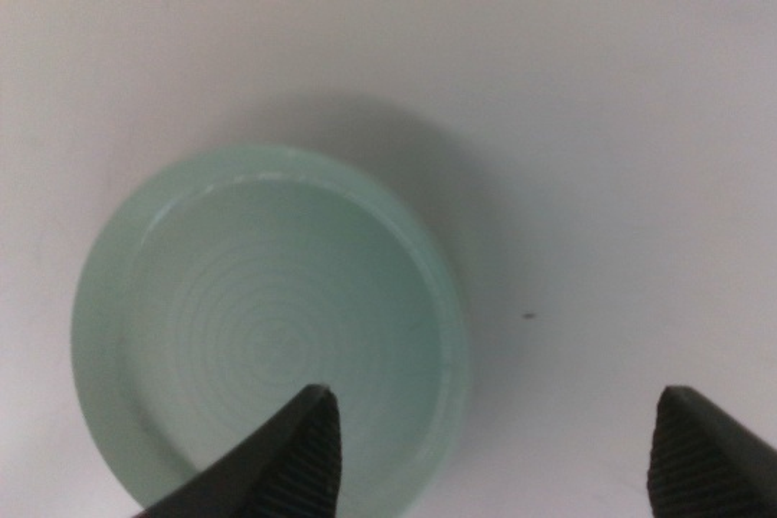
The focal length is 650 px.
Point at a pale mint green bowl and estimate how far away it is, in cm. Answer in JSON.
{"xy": [266, 285], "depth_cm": 29.5}
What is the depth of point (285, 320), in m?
0.295
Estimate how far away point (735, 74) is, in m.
0.262
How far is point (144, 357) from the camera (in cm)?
30.5
